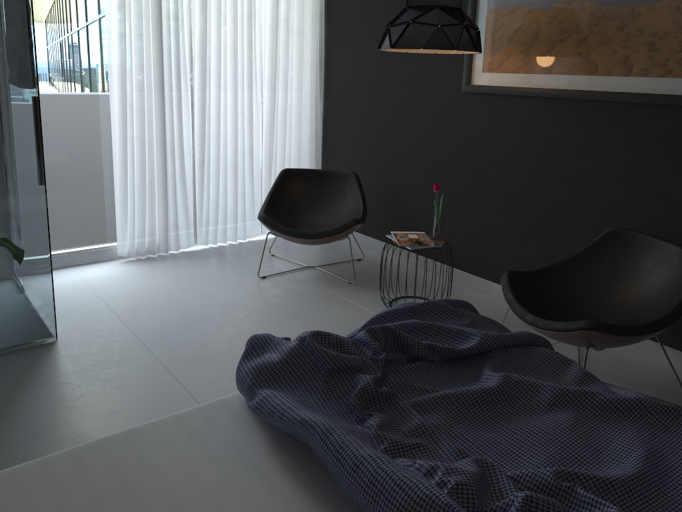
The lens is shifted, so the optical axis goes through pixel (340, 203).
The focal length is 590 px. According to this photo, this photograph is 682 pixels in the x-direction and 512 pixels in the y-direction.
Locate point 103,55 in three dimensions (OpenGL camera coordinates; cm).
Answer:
(-168, 104, -416)

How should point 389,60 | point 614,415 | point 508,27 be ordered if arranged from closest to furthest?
1. point 614,415
2. point 508,27
3. point 389,60

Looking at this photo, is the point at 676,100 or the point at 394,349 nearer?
the point at 394,349

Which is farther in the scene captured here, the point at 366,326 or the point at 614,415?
the point at 366,326

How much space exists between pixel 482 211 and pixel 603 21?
1378mm

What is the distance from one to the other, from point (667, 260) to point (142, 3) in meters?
3.62

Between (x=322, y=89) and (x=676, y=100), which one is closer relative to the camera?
(x=676, y=100)

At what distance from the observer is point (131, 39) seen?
4.12 meters

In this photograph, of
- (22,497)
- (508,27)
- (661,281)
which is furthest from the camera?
(508,27)

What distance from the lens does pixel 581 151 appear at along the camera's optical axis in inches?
131

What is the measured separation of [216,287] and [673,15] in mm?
3068

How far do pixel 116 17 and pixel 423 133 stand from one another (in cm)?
230

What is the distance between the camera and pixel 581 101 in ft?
10.8

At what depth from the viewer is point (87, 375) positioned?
278 centimetres

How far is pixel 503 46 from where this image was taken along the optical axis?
3.67 meters

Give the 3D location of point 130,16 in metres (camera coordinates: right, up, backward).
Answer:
(-1.47, 1.30, -4.09)

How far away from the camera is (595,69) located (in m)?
3.21

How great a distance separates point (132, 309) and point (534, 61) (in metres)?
2.83

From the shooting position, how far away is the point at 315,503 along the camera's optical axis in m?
1.39

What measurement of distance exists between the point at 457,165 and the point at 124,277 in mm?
2438

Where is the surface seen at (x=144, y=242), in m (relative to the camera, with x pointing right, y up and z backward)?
(-1.49, -0.29, -4.46)

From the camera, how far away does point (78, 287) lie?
3869mm

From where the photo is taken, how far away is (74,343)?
3.09m
